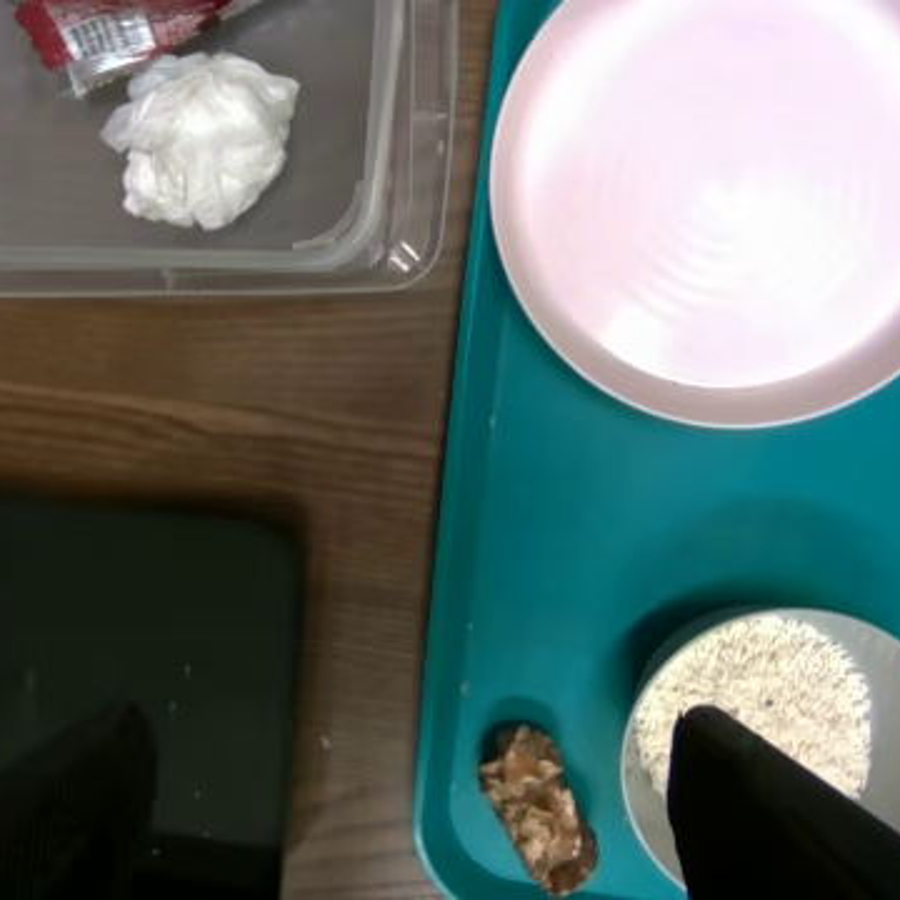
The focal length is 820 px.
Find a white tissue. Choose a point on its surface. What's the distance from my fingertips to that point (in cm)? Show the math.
Where the fingertips would meet: pixel (406, 740), depth: about 9.5 cm
White tissue: pixel (198, 126), depth: about 30.0 cm
Forward = object depth - fingertip depth = 30.0 - 9.5 = 20.5 cm
Right of the fingertips: about -7.9 cm
Down from the fingertips: about -15.5 cm
Straight-line distance = sqrt(forward^2 + right^2 + down^2) = sqrt(20.5^2 + (-7.9)^2 + (-15.5)^2) = 26.9 cm
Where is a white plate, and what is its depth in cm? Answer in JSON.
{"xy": [753, 158], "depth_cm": 31.5}
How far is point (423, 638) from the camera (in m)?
0.352
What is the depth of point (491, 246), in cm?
32.7
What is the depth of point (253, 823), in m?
0.366
